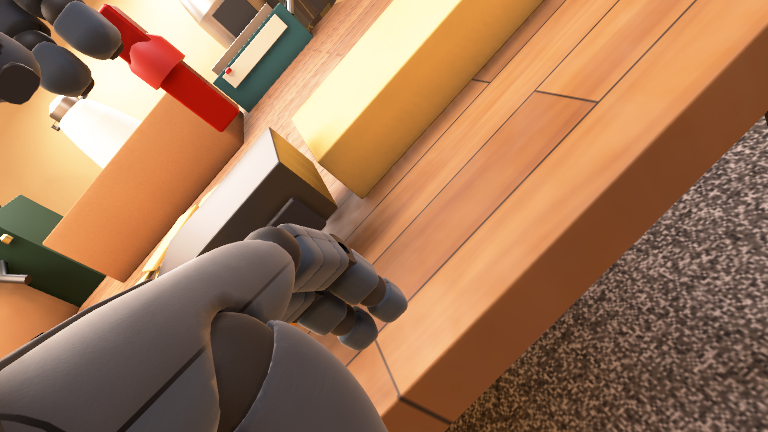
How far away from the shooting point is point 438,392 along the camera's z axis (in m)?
0.222

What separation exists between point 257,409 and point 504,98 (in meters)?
0.303

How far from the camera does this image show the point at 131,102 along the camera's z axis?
7.626 ft

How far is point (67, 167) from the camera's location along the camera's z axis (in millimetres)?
2353

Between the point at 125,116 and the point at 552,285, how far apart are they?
1.807 meters

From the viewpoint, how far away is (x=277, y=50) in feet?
4.506

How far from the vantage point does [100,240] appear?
1072mm

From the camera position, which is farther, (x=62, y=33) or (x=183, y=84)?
(x=183, y=84)

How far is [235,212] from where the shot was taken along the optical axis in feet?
0.942

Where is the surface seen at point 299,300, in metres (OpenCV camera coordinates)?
(-0.030, 0.030, 0.141)

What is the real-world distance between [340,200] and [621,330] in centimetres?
76.0

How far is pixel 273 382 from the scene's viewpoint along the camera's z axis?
2.57 inches

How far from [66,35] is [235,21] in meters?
1.411

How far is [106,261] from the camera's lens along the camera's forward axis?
1.099m

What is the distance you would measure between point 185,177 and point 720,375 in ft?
4.168

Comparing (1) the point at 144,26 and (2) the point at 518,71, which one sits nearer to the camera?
(2) the point at 518,71

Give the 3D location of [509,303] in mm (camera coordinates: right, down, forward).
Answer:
(68, 47, 211)

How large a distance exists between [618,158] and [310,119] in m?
0.341

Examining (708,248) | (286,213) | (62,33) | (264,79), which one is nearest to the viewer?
(62,33)

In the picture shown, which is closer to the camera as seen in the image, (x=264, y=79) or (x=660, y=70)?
(x=660, y=70)

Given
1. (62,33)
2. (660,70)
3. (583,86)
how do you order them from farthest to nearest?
1. (583,86)
2. (660,70)
3. (62,33)

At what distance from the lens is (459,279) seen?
234 millimetres

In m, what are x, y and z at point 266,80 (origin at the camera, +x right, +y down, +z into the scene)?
(-0.421, -0.485, 1.400)
